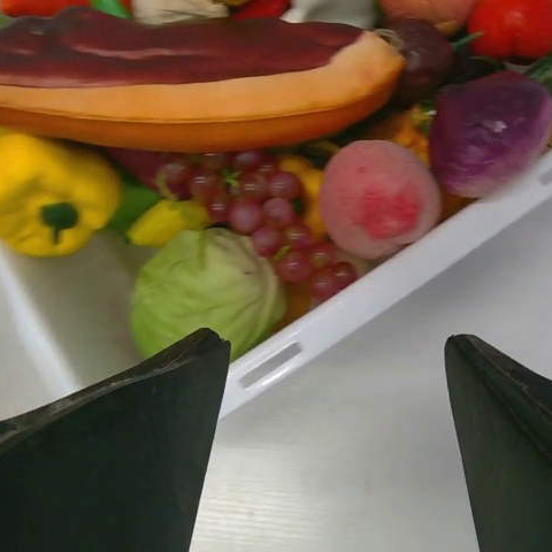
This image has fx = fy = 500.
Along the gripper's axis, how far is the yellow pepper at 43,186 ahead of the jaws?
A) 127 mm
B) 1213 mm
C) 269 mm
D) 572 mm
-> A
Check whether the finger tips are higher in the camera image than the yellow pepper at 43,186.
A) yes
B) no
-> B
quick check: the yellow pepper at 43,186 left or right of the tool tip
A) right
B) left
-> B
